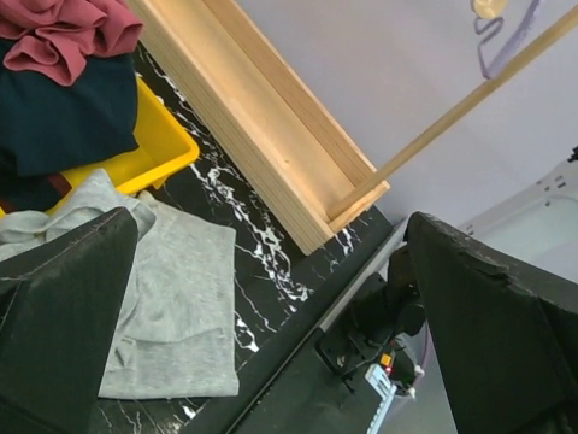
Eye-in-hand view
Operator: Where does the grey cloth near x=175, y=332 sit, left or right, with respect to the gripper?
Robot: Left.
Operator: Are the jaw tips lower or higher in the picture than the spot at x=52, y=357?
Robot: Higher.
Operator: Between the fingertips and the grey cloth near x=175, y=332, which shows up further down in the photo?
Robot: The grey cloth near x=175, y=332.
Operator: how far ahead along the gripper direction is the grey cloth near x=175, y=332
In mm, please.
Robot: ~84 mm.
